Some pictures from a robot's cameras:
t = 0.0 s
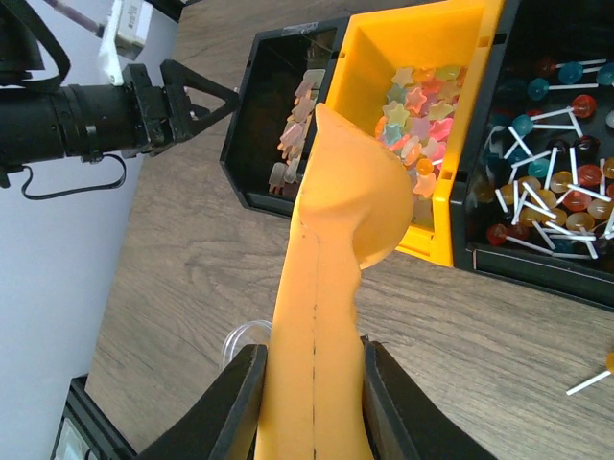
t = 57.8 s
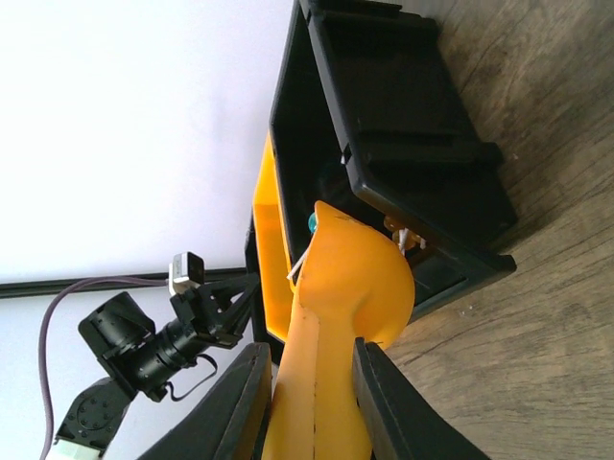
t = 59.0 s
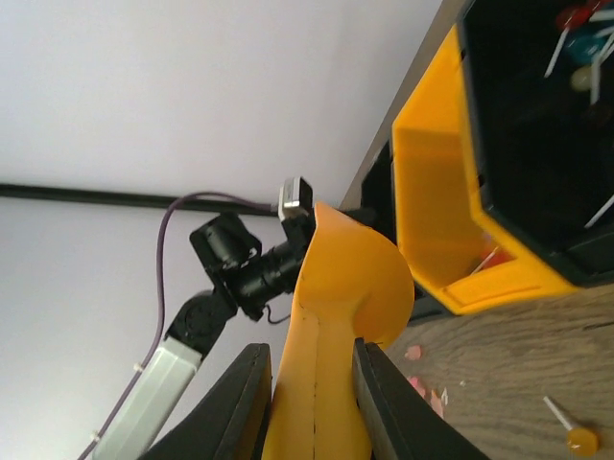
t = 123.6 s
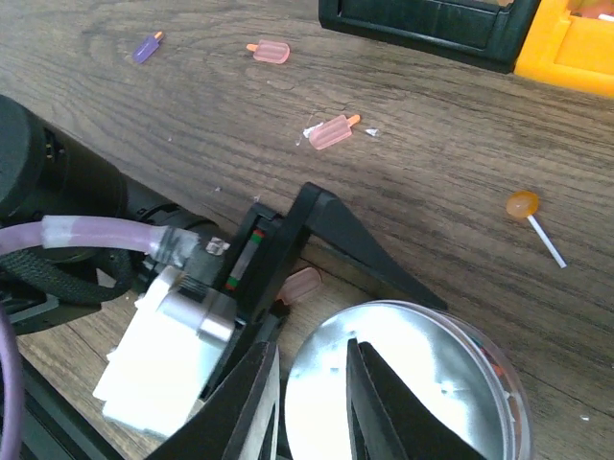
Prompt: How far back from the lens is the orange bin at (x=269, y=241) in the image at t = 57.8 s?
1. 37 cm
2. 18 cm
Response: 1.

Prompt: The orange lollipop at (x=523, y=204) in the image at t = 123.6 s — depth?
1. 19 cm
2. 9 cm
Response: 1.

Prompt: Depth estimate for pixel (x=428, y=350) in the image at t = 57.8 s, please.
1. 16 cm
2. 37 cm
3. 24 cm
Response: 3.

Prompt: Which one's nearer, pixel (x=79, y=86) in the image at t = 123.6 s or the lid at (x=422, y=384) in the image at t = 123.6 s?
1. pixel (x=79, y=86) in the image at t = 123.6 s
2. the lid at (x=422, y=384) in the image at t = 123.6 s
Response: 2.

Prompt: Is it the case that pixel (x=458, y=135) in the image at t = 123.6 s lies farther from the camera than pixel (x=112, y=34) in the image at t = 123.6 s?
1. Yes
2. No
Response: 2.

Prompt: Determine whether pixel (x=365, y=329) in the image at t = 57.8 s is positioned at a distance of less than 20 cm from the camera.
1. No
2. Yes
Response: 2.

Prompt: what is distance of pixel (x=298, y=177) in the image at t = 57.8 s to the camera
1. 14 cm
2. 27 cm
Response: 2.

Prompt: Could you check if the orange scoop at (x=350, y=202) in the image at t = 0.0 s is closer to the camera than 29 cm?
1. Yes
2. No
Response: 1.

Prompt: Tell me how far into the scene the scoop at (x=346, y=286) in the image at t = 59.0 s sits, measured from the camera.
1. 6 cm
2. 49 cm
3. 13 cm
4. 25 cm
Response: 3.

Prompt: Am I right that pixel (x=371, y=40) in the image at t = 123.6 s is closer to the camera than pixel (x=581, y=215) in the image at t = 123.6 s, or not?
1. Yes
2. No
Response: 2.

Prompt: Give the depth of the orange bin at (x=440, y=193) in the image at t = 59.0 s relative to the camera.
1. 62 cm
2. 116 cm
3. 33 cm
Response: 3.

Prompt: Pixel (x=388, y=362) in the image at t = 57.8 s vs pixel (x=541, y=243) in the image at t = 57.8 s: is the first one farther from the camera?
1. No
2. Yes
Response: 1.

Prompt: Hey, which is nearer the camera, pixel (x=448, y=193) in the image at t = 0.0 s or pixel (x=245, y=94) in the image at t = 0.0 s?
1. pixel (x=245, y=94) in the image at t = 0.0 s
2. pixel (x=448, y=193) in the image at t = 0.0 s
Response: 2.

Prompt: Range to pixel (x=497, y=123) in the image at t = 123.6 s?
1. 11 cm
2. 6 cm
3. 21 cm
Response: 3.

